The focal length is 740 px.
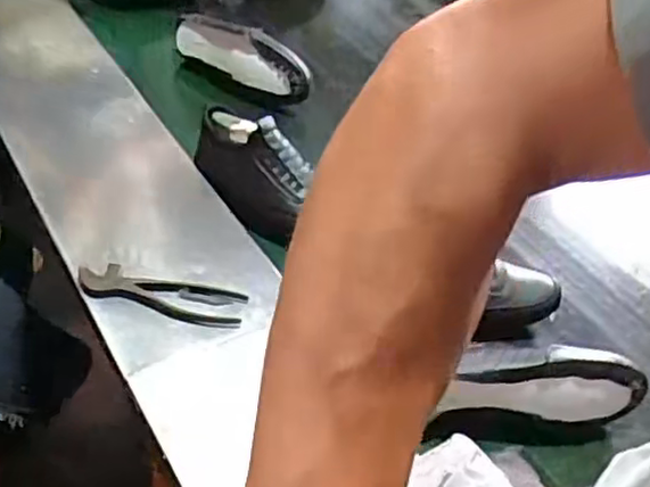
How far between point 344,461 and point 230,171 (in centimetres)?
76.3

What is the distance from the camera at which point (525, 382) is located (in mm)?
753

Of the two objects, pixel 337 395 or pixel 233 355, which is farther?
pixel 233 355

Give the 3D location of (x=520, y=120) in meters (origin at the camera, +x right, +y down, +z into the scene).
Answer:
(0.064, -0.040, 0.252)

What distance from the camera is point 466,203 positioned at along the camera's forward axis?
251 millimetres

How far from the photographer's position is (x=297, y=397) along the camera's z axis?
0.26 m

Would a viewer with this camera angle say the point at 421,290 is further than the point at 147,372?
No

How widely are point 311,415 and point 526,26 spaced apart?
15.1cm

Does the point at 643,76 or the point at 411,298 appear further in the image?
the point at 411,298

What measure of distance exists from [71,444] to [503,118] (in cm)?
108.4

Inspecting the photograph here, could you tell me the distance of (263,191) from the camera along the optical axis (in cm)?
97.2

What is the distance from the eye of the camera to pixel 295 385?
0.26 metres

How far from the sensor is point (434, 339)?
25.7cm

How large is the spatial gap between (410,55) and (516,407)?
0.57m

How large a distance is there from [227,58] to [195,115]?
10.6 cm

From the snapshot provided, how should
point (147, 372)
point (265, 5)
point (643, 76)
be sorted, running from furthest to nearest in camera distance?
point (265, 5)
point (147, 372)
point (643, 76)

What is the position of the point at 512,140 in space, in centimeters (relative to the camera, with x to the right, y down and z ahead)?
(6.2, -3.4, 25.1)

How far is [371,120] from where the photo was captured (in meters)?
0.27

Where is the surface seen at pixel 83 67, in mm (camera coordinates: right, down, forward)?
(-471, -341, 1436)

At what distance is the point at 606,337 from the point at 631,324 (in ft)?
0.12

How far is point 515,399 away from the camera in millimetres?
759

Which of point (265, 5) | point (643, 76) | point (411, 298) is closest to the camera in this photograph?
point (643, 76)

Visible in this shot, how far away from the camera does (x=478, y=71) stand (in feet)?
0.85
